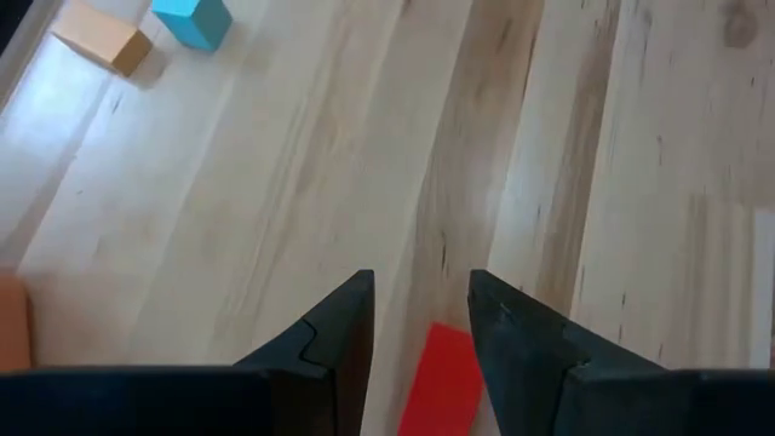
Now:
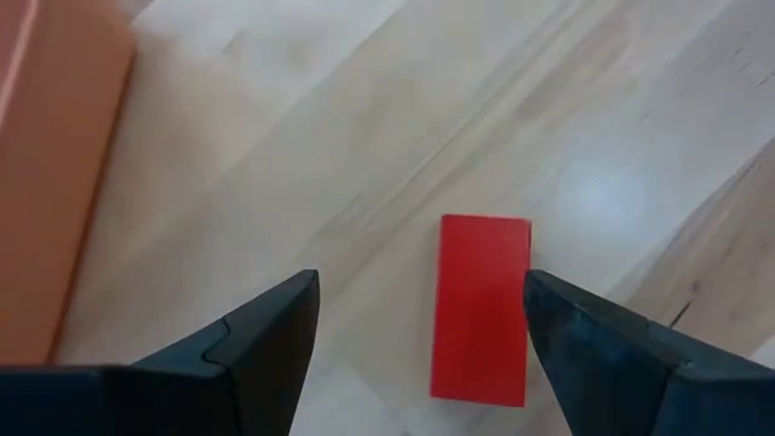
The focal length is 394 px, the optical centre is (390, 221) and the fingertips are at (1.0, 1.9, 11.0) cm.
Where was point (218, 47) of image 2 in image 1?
[89, 257]
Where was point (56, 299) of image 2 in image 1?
out of view
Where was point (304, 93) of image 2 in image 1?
[162, 254]
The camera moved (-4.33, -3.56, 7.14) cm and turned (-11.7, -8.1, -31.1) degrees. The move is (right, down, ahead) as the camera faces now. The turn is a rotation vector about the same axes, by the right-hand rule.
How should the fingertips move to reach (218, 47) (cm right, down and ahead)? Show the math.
Same point in image 1: (89, 257)
Lens distortion: small, but the shift is too small to rely on once the turn is undone
Depth ≈ 17.2 cm
Right of the camera = (x - centre x) * depth / focal length = (218 - 390) * 17.2 / 394 = -7.5 cm
Down from the camera = (y - centre y) * depth / focal length = (47 - 221) * 17.2 / 394 = -7.6 cm
Offset = (right, down, depth) - fingertips = (-7.5, -7.6, 17.2) - (1.0, 1.9, 11.0) = (-8.5, -9.5, 6.2) cm
Between the fingers? no
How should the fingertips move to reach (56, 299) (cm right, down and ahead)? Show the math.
Same point in image 1: out of view, so can't triangulate
Depth ≈ 15.2 cm
Right of the camera ≈ -13.1 cm
Down from the camera ≈ 3.1 cm
Offset = (right, down, depth) - fingertips = (-13.1, 3.1, 15.2) - (1.0, 1.9, 11.0) = (-14.1, 1.2, 4.2) cm
Between the fingers? no
